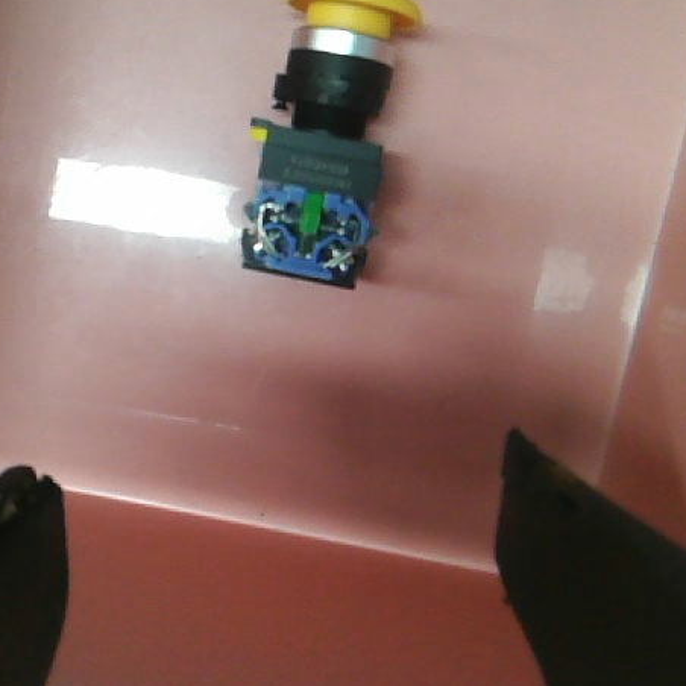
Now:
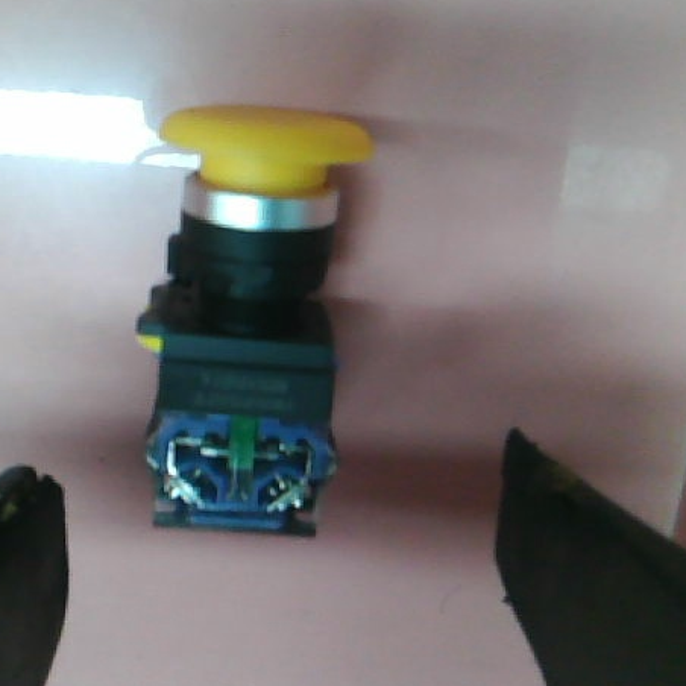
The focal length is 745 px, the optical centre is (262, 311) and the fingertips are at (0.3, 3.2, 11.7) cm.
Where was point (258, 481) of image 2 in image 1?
[319, 244]
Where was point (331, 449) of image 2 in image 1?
[372, 225]
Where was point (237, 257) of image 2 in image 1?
[325, 72]
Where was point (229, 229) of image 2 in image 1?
[322, 53]
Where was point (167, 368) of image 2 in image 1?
[268, 150]
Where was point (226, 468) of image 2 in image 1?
[298, 231]
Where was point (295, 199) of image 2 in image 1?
[369, 38]
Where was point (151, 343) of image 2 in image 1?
[258, 134]
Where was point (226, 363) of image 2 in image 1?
[308, 150]
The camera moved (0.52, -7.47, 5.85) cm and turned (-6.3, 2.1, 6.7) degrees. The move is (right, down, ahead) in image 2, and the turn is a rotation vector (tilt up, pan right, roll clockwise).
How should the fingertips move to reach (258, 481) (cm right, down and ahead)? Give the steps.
In image 1: (319, 244)
Lens distortion: small
With the camera's turn undone = (319, 244) rotated by (6.3, -2.1, -6.7) degrees = (279, 156)
Shift in y = 156 - 481 = -325 px
Pixels from centre = 156 - 311 = -155 px
Depth = (focal length × move down - pixels from centre × move ahead) / shift = (745 × (-7.47) - (-155) × 5.85) / (-325) = (-5565.15 - (-906.75)) / (-325) = -4658.4 / (-325) = 14.3 cm
Right of the camera = (x - centre x) × depth / focal length = (258 - 262) × 14.3 / 745 = -0.1 cm
Down from the camera = (y - centre y) × depth / focal length = (481 - 311) × 14.3 / 745 = 3.3 cm
Offset = (right, down, depth) - fingertips = (-0.1, 3.3, 14.3) - (0.3, 3.2, 11.7) = (-0.4, 0.1, 2.6) cm
Would the fingertips close on that exact spot? no
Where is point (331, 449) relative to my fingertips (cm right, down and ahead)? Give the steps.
In image 1: (372, 225)
Lens distortion: small
With the camera's turn undone = (372, 225) rotated by (6.3, -2.1, -6.7) degrees = (330, 130)
Shift in y = 130 - 449 = -319 px
Pixels from centre = 130 - 311 = -181 px
Depth = (focal length × move down - pixels from centre × move ahead) / shift = (745 × (-7.47) - (-181) × 5.85) / (-319) = (-5565.15 - (-1058.85)) / (-319) = -4506.3 / (-319) = 14.1 cm
Right of the camera = (x - centre x) × depth / focal length = (331 - 262) × 14.1 / 745 = 1.3 cm
Down from the camera = (y - centre y) × depth / focal length = (449 - 311) × 14.1 / 745 = 2.6 cm
Offset = (right, down, depth) - fingertips = (1.3, 2.6, 14.1) - (0.3, 3.2, 11.7) = (1.0, -0.6, 2.4) cm
Would the fingertips close on that exact spot? no
